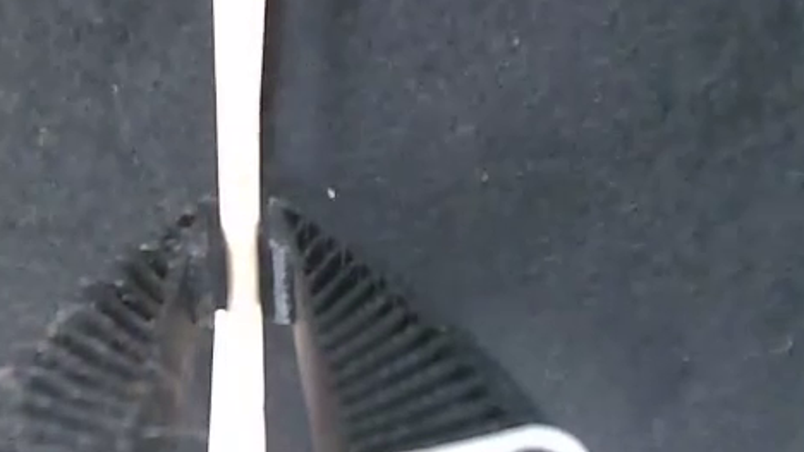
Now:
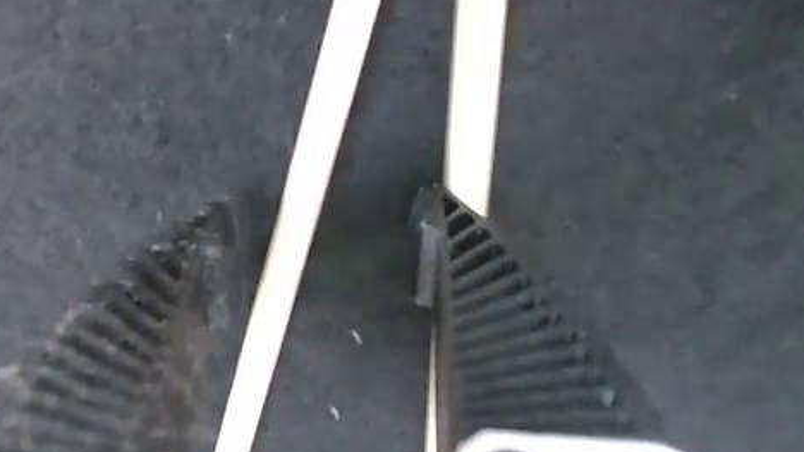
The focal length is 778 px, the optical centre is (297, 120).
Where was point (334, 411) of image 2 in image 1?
hidden
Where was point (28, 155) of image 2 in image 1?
out of view
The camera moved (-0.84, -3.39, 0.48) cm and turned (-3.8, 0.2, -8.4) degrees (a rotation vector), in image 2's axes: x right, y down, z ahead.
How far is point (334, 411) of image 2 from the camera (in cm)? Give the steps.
Match in image 1: hidden, so can't triangulate
Depth by eye: about 14.7 cm
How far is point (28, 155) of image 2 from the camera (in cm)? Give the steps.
Match in image 1: out of view, so can't triangulate
Depth by eye: about 12.4 cm
